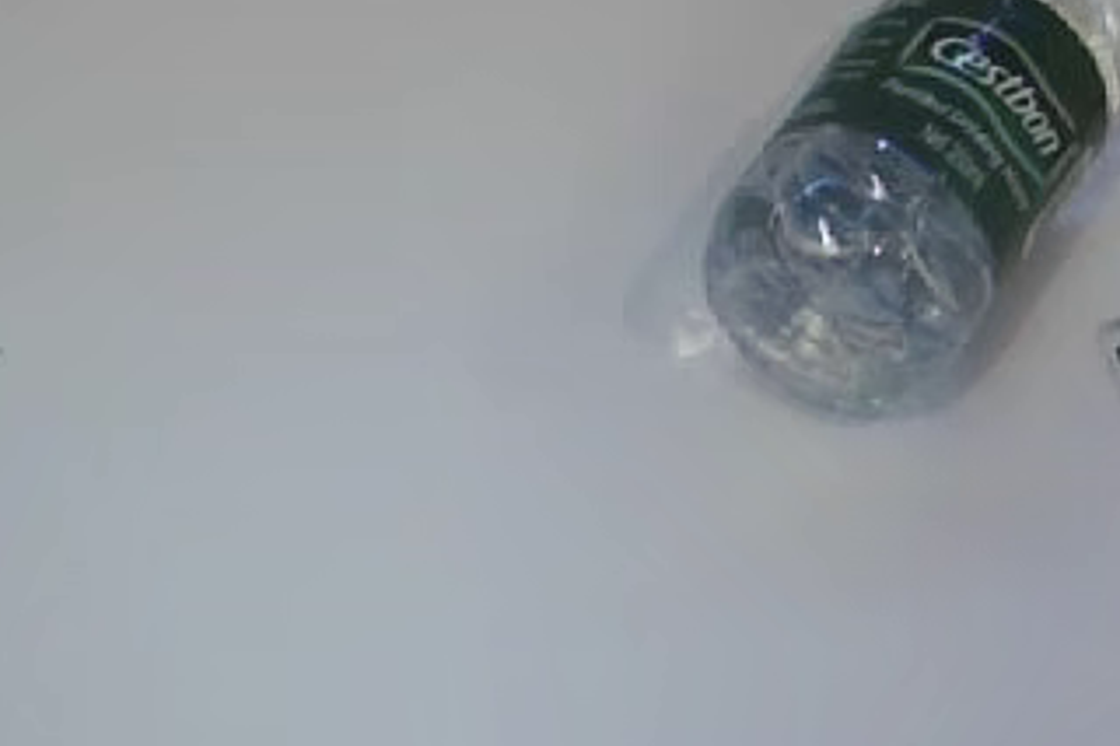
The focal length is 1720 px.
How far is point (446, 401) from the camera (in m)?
0.403
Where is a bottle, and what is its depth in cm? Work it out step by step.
Location: (869, 243)
Opposite edges: (868, 19), (1079, 175)
Apparent span = √((1079 - 868)² + (175 - 19)²) = 262 px
True span ≈ 5.8 cm
Depth = focal length · true span / apparent span = 1720 · 5.8 / 262 = 38.1 cm
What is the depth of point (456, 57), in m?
0.459
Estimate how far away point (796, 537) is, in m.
0.377
